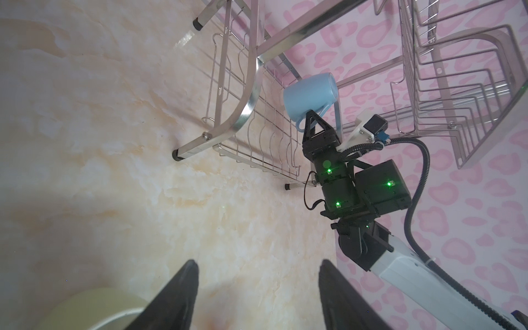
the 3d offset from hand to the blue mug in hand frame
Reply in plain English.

Along the gripper's own axes, the blue mug is offset from the fingertips by 0.126 metres right, 0.036 metres up and 0.359 metres forward.

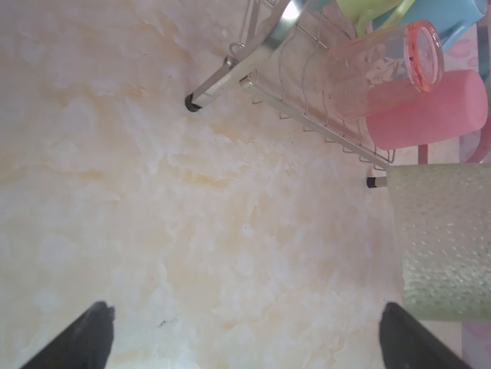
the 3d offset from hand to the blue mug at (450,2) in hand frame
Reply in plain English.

Along the gripper's own axes, the blue mug at (450,2) is offset from the fingertips by 0.239 metres right, 0.096 metres up and 0.289 metres forward.

